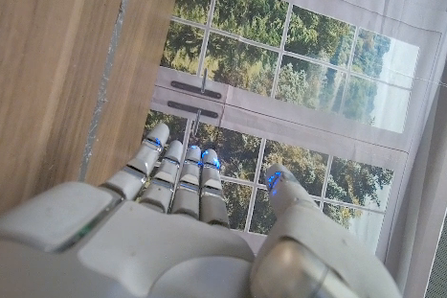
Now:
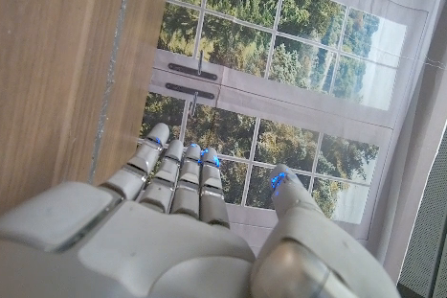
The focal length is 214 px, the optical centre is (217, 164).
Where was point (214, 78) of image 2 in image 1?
[218, 96]
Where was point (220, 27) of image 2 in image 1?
[225, 45]
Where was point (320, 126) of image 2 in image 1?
[329, 148]
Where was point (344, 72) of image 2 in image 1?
[354, 92]
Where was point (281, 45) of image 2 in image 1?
[289, 64]
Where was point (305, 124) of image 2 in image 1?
[314, 145]
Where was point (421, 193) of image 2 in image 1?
[441, 222]
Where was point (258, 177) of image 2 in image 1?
[263, 201]
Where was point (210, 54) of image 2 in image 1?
[214, 72]
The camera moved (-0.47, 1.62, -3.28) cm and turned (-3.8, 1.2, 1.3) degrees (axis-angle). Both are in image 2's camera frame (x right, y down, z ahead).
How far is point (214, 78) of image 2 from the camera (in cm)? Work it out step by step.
In image 1: (218, 96)
Lens distortion: small, but non-square pixels can throw off triangulation
Depth by eye ≈ 55.0 cm
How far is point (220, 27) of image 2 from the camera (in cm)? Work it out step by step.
In image 1: (225, 45)
Lens distortion: small, but non-square pixels can throw off triangulation
Depth by eye ≈ 54.4 cm
